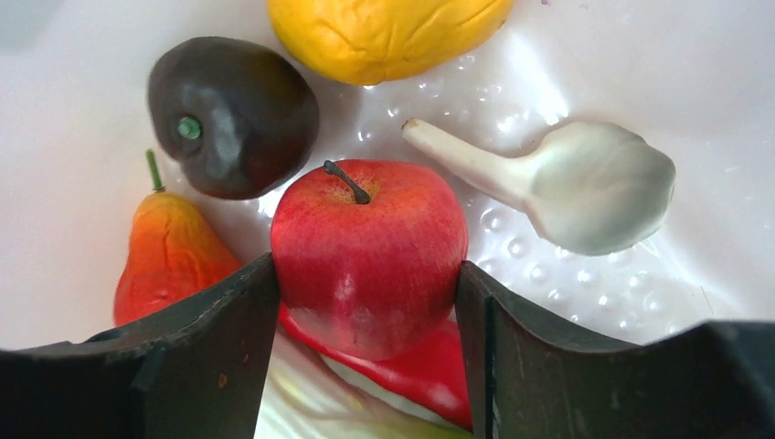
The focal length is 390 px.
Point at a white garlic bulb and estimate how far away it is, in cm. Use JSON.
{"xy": [585, 183], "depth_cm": 15.5}
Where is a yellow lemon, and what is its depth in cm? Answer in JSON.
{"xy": [384, 31], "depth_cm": 12.3}
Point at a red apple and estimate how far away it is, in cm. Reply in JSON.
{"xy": [366, 248], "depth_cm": 11.7}
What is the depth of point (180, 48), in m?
0.136
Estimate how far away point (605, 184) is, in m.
0.149
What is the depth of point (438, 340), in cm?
17.7
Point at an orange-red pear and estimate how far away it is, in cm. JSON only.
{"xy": [168, 257], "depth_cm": 16.7}
